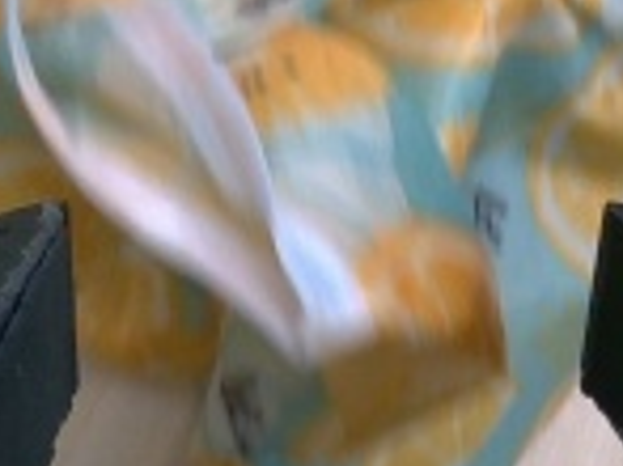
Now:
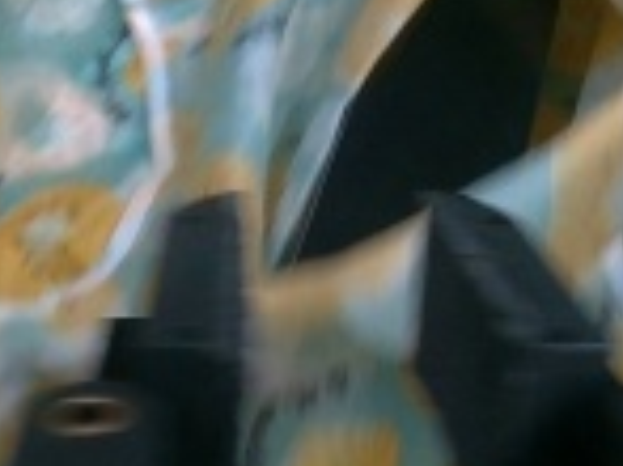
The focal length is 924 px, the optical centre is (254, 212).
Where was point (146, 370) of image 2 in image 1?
on the gripper
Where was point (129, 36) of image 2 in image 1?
out of view
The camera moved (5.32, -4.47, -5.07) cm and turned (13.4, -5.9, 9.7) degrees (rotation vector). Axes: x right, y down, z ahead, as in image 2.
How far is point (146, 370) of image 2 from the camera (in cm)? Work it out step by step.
Match in image 1: it moves with the camera, so can't triangulate
Depth by eye ~ 8.0 cm
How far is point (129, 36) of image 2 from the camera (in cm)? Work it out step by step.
Match in image 1: out of view, so can't triangulate
Depth by eye ~ 32.1 cm
